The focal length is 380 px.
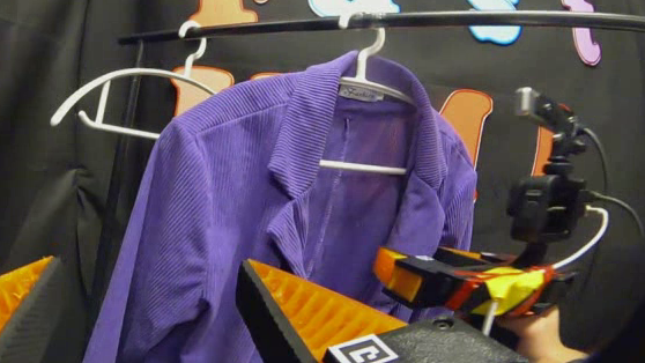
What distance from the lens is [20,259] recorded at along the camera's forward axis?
24.07 inches

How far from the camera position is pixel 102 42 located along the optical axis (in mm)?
769

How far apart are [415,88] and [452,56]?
19.37 inches

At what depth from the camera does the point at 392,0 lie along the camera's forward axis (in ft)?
2.54

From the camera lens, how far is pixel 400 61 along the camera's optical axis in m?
0.77

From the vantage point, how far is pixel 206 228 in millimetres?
313

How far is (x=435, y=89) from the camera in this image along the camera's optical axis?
2.546ft

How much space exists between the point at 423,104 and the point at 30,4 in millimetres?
805

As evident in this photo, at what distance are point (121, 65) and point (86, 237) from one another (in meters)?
0.54

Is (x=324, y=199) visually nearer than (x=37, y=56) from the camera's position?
Yes

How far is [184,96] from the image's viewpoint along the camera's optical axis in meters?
0.77

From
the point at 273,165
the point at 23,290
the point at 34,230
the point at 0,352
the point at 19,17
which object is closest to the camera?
the point at 0,352

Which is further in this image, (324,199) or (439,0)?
(439,0)

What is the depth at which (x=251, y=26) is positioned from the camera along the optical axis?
1.358 feet

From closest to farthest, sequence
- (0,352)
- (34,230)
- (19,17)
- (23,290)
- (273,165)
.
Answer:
(0,352), (23,290), (273,165), (19,17), (34,230)

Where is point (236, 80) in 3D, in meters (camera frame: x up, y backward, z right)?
(0.250, -0.762, -0.183)

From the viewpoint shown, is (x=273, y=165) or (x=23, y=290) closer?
(x=23, y=290)

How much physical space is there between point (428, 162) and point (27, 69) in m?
0.78

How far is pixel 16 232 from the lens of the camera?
1.940ft

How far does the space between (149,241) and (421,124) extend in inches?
11.77

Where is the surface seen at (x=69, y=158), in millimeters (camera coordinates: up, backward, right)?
(42, -776, -629)

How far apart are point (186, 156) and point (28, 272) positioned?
212 millimetres

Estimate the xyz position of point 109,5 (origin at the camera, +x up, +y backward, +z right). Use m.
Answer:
(0.536, -0.758, -0.547)
